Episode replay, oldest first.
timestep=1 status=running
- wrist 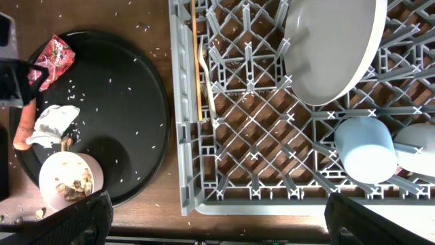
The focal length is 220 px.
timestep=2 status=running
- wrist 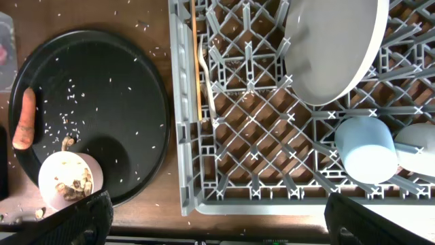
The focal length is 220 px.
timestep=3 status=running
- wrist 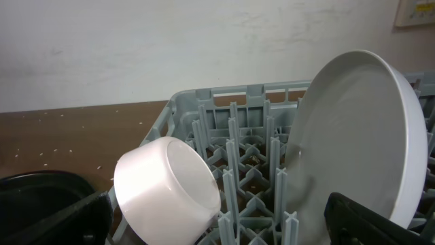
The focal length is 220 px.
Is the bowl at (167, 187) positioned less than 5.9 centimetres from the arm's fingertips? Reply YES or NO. NO
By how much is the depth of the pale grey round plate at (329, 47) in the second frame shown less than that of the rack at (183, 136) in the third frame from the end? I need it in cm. 5.6 centimetres
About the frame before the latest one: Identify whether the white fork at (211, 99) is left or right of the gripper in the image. left
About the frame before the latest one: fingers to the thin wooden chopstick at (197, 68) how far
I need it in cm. 32.8 centimetres
